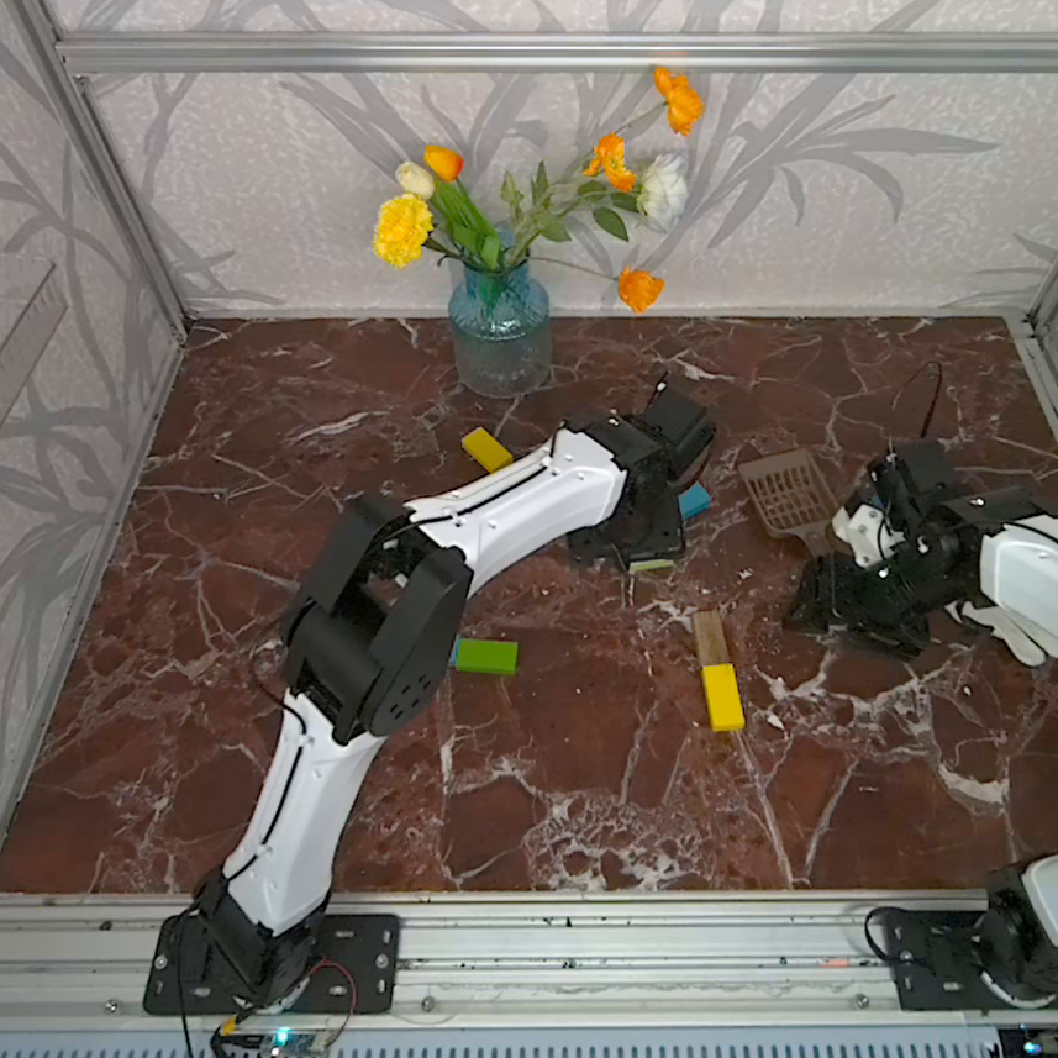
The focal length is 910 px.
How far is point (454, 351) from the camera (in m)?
1.128
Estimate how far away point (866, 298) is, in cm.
127.0
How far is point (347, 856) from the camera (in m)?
0.810
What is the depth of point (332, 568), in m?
0.562
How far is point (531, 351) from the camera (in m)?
1.150
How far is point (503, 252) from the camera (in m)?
1.041
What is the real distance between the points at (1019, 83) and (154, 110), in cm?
97.6
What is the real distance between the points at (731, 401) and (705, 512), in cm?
17.2
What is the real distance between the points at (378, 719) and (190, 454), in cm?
66.4
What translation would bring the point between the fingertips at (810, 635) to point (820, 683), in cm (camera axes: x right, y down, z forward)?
2.0, 5.8, 3.8
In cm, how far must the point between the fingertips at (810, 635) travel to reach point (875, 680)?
10.0
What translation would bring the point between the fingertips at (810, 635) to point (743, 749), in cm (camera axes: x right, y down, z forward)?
-6.5, 10.9, -0.5
